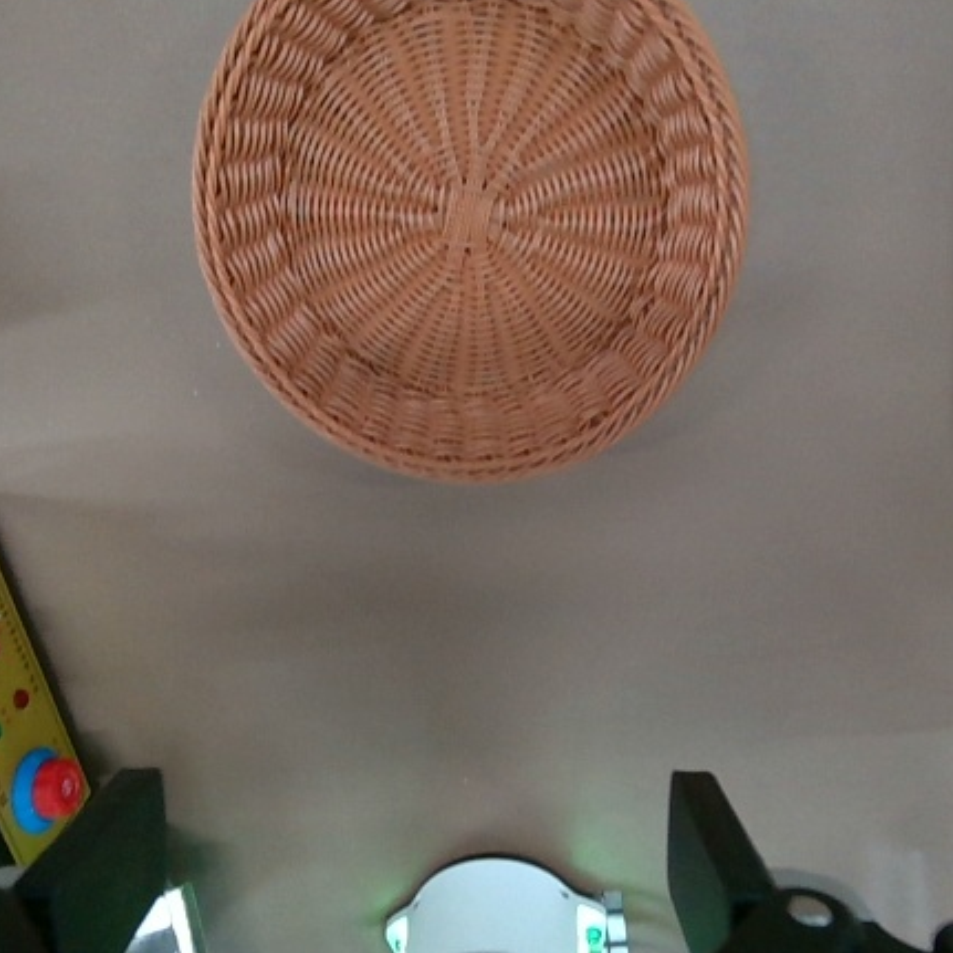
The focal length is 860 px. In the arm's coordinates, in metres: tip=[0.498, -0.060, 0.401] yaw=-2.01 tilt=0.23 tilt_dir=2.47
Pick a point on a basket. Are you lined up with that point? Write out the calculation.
Basket: pixel (472, 213)
Going straight down, the gripper lands at: (498, 353)
Offset right in the image ≈ -0.014 m
Offset up in the image ≈ 0.082 m
Image right, in the arm's axes = (cos(yaw), sin(yaw)) = (cos(-2.01), sin(-2.01)) = (-0.425, -0.905)
Image up, in the arm's axes = (-sin(yaw), cos(yaw)) = (0.905, -0.425)
Move = offset right * image right + offset up * image up = -0.014 * (-0.425, -0.905) + 0.082 * (0.905, -0.425) = (0.080, -0.022) m
Goal = tip + move = (0.498, -0.060) + (0.080, -0.022) = (0.578, -0.082) m
Length of the move = sqrt(0.080^2 + (-0.022)^2) = 0.083 m
Lined up (within 0.02 m)? 0.083 >= 0.02, so no
